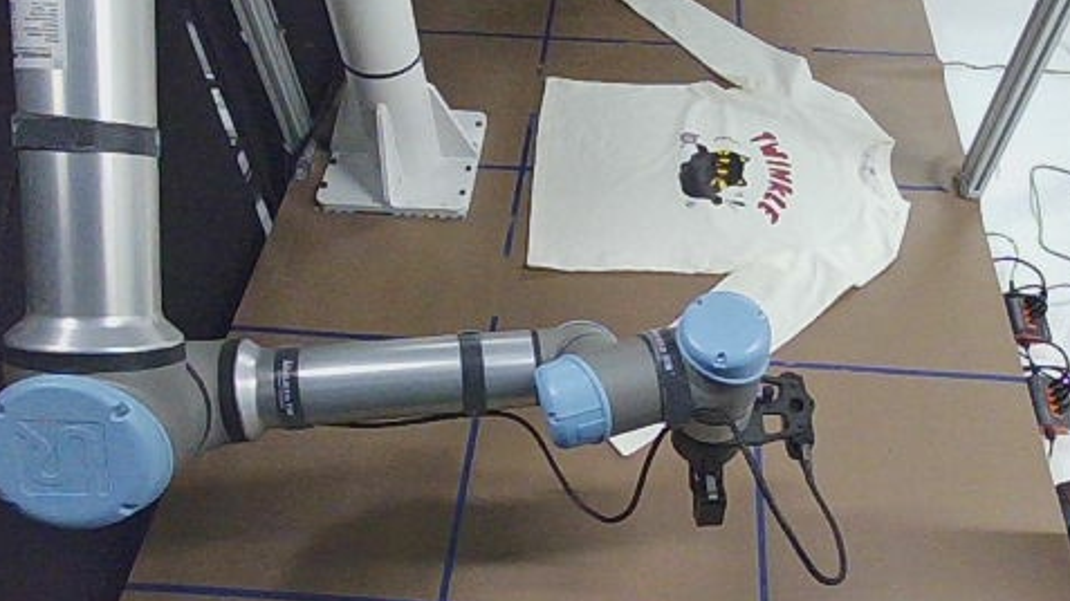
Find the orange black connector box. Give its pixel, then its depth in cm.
(1026, 310), 138.1 cm
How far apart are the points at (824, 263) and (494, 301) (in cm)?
53.2
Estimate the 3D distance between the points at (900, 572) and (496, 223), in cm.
83.2
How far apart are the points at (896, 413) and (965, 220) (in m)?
0.431
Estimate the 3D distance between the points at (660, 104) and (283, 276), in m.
0.762
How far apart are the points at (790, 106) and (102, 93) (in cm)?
127.5
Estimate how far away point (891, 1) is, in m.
1.798
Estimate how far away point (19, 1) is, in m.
0.534
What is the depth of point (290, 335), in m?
1.261
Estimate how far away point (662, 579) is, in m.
1.043
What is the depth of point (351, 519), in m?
1.090
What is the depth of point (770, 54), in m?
1.673
